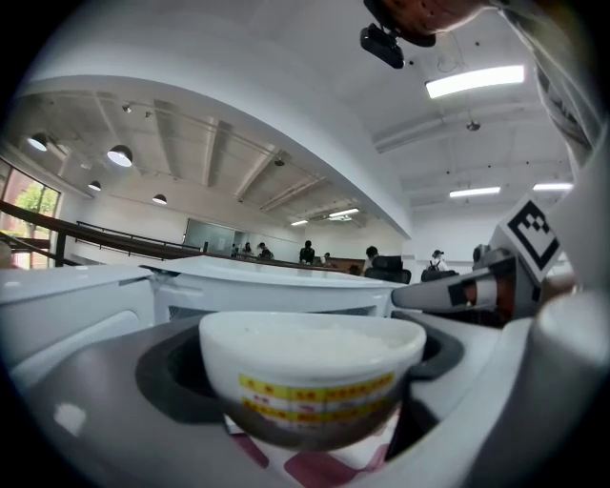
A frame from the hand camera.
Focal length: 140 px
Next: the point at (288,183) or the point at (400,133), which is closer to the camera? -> the point at (400,133)
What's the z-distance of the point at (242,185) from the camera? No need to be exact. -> 4.7 m
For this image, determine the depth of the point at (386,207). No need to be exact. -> 2.5 m
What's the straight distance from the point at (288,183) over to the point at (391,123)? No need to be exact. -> 3.2 m
